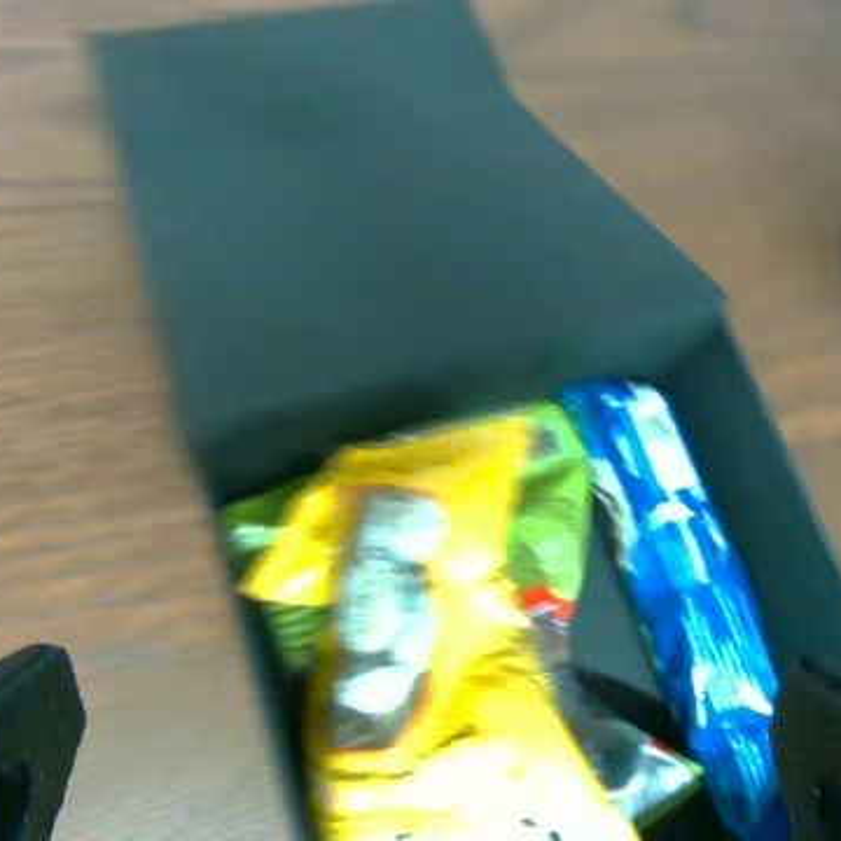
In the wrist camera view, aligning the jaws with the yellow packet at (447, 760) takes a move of 1 centimeter to the right and 11 centimeters down.
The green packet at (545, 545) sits 28 centimeters from the camera.
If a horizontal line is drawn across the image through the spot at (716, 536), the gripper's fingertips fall below it.
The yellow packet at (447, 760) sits 22 centimeters from the camera.
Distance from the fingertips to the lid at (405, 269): 21 centimeters.
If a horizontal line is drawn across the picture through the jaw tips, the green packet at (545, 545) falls above it.
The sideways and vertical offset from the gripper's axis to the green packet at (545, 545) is 5 centimeters to the right and 9 centimeters down.
